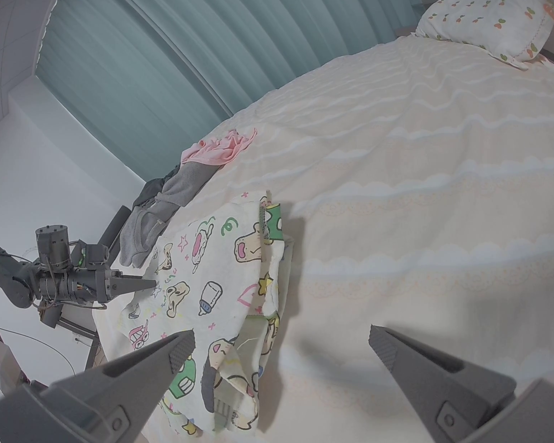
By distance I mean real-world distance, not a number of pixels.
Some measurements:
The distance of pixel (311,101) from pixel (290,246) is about 0.445 m.
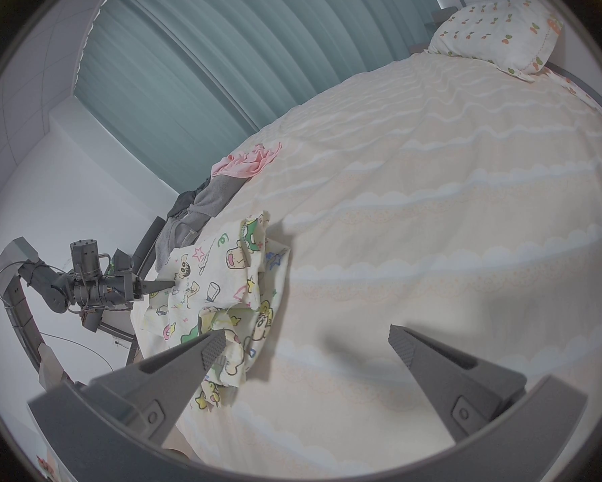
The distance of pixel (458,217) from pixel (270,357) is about 0.205 m.
